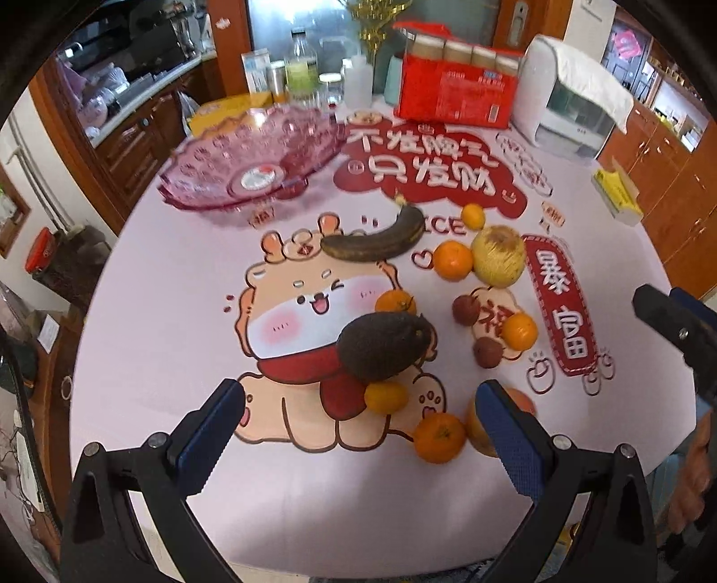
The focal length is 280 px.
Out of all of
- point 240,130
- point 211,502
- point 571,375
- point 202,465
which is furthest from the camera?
point 240,130

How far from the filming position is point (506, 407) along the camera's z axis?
3.29 inches

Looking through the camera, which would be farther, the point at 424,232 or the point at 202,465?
the point at 424,232

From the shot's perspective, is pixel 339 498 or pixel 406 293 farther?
pixel 406 293

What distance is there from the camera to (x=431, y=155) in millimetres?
417

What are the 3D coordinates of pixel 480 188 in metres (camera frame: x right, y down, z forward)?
(0.197, -0.185, 0.381)

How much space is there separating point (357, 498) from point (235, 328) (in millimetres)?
206

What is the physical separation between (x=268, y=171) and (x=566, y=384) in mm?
506

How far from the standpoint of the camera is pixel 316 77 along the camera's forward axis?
454mm

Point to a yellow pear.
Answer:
[498,256]

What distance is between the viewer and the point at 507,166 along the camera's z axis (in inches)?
16.66

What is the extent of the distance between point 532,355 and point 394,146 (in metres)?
0.393

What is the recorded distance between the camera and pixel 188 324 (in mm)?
268

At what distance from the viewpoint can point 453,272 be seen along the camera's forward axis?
28.0 cm

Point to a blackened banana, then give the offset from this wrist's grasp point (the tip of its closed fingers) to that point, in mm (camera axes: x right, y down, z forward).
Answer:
(377, 240), offset (22, -103, 158)

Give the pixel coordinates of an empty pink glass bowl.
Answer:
[251,157]

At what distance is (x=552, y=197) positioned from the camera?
394 mm

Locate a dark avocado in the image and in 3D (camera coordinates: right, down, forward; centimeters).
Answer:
(383, 345), at (2.0, 3.1, 20.5)

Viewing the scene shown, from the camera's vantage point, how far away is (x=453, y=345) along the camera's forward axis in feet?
0.873

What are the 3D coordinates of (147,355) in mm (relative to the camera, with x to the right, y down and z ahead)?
(-244, 60, 249)

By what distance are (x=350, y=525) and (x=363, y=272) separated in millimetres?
258
